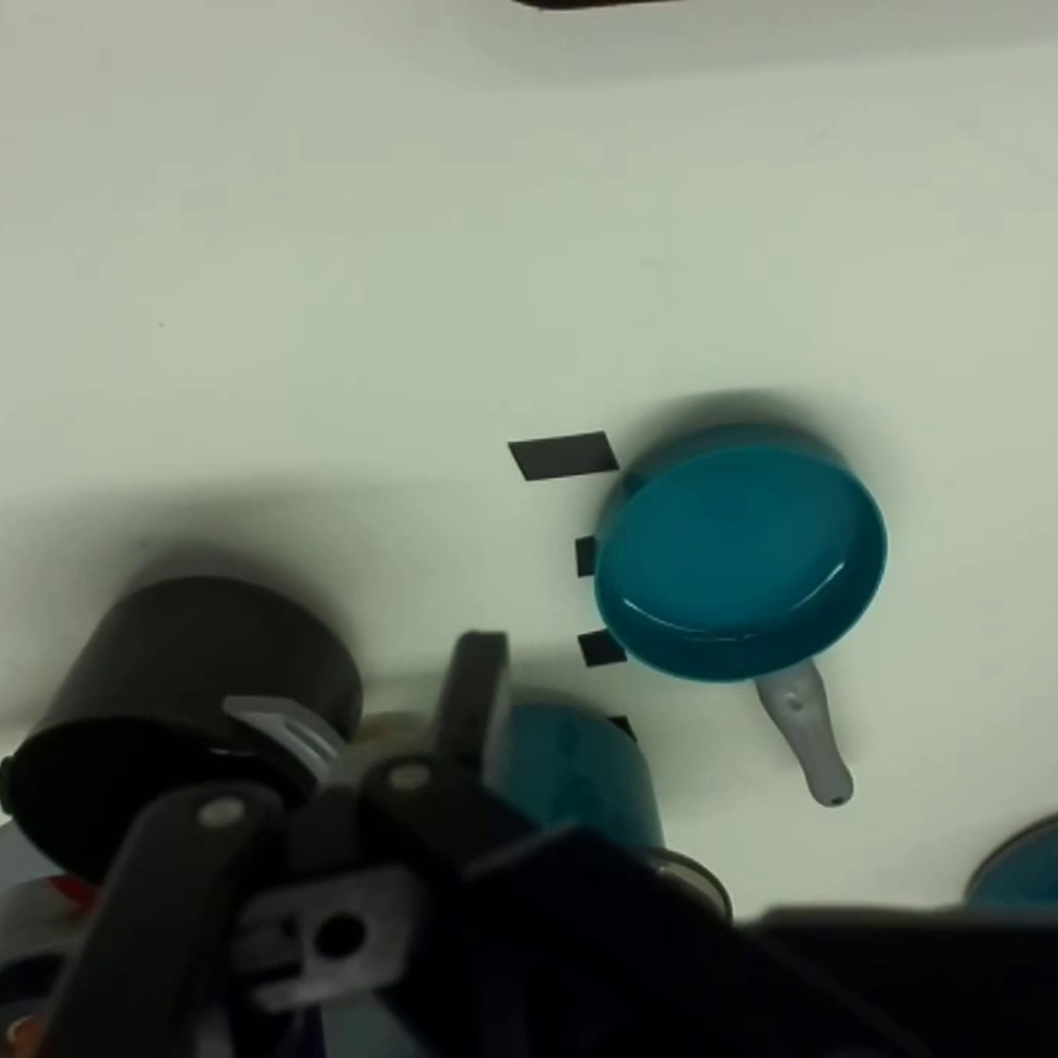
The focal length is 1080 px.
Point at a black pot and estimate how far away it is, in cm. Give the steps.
Location: (204, 641)
Opposite edges: (89, 879), (281, 597)
Apparent size = √((281 − 89)² + (879 − 597)²) = 341 px
True size ≈ 13.0 cm
Distance from the camera = focal length × true size ÷ apparent size = 1080 × 13.0 ÷ 341 = 41.2 cm
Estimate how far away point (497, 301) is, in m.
0.37
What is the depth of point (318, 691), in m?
0.39
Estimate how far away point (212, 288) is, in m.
0.36
